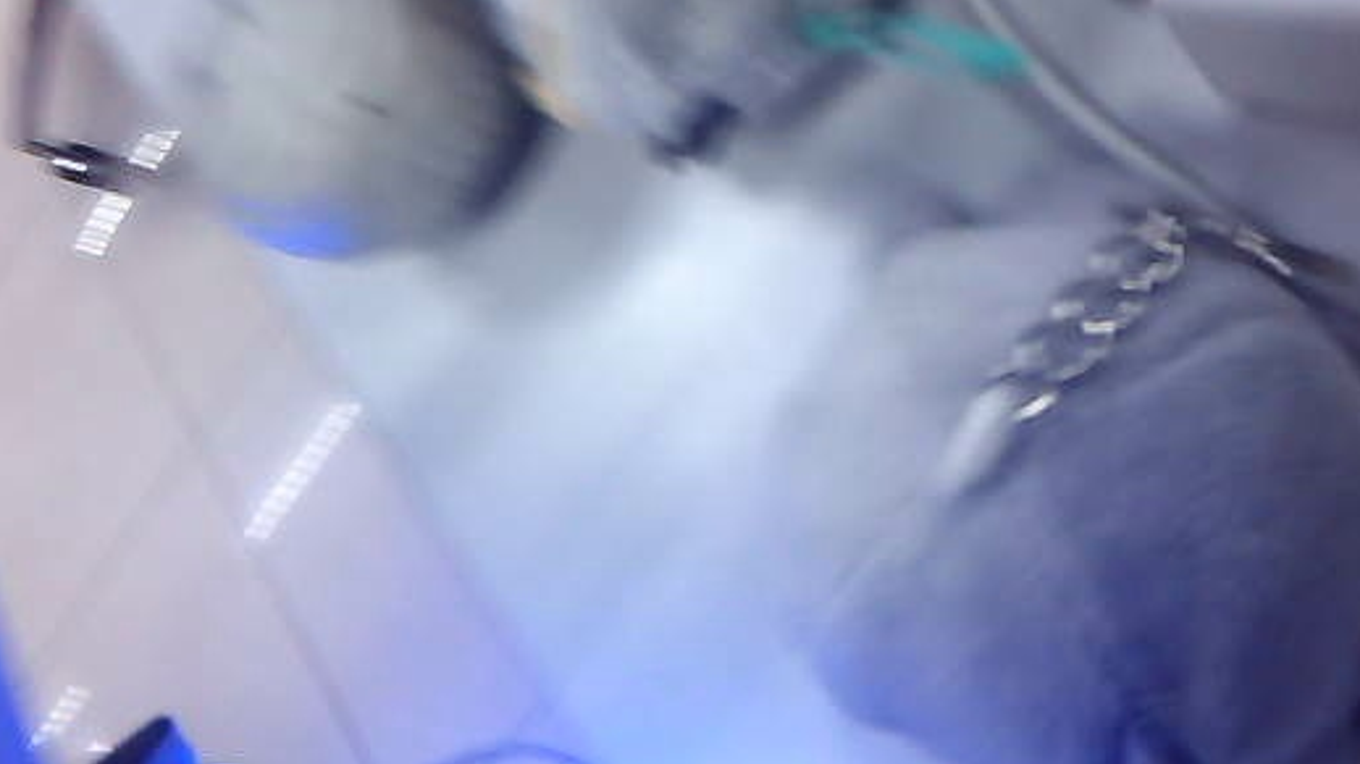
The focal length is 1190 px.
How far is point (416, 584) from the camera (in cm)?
124.9
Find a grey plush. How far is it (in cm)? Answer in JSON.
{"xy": [1148, 631], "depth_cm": 10.1}
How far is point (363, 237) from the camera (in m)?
0.200
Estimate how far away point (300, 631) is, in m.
1.323
